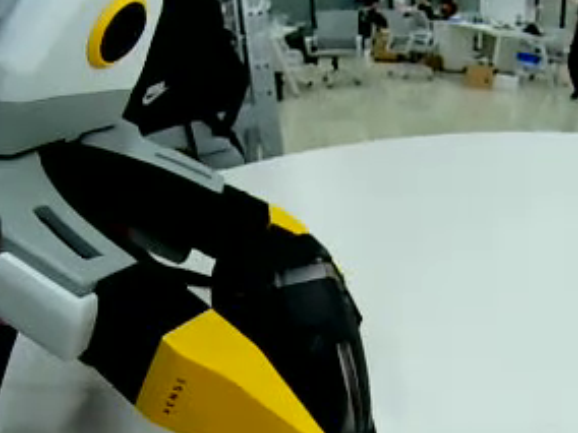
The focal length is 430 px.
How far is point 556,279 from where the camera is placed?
0.240 metres

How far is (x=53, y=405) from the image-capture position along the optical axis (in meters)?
0.210

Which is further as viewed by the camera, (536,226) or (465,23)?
(465,23)

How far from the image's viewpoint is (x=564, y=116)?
3151 mm

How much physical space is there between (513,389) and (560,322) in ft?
0.211

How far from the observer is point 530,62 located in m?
4.025

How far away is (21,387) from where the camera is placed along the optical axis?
227mm

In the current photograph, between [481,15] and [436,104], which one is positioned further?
[481,15]

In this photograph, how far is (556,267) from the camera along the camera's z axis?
252 mm

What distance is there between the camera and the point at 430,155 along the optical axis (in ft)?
1.448

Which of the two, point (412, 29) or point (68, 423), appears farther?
point (412, 29)

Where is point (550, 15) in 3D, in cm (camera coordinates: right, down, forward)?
(301.3, -284.4, 433.2)

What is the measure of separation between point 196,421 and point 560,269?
0.852 ft

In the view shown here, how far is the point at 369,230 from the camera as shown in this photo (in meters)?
0.313

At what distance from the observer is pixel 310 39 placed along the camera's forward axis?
4681mm

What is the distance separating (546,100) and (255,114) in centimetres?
364.0

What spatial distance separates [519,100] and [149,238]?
13.527ft

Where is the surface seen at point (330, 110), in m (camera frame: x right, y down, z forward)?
(0.312, -0.881, 3.466)

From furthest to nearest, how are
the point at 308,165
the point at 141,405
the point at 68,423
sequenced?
the point at 308,165
the point at 68,423
the point at 141,405

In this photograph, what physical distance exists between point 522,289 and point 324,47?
4858 mm

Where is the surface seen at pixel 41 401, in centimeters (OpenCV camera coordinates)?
(-15.5, 9.7, 21.4)

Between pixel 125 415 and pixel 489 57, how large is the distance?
4.799 metres

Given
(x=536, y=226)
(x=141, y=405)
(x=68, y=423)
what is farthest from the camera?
(x=536, y=226)
